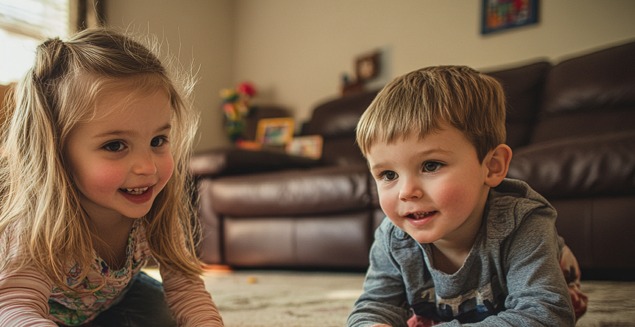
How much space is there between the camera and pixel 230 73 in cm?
425

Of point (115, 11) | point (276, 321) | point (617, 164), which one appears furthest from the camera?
point (115, 11)

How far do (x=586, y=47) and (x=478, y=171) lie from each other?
2.11 metres

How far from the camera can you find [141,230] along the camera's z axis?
83 centimetres

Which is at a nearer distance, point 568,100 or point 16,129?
point 16,129

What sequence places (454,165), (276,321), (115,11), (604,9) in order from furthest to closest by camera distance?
(115,11), (604,9), (276,321), (454,165)

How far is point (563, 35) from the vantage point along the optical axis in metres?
2.38

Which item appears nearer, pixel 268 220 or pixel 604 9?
pixel 268 220

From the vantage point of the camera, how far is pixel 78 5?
3.00 metres

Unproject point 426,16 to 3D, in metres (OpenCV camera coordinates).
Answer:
(0.72, -0.98, 2.89)

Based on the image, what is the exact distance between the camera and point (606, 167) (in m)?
1.25

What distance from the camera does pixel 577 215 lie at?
1.31m

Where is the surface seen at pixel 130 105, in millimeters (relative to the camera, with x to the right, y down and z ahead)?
(-289, -89, 670)

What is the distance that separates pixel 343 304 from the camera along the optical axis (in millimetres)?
1110

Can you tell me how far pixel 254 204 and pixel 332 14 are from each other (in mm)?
2179

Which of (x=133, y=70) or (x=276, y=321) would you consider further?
(x=276, y=321)

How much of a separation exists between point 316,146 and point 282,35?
1.50 meters

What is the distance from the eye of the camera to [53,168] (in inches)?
25.4

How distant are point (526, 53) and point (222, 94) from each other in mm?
2563

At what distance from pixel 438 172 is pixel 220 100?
12.1 feet

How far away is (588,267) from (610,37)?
1.50 metres

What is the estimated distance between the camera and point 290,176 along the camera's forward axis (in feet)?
5.95

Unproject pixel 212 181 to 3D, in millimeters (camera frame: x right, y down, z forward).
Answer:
(-480, 83, 1988)
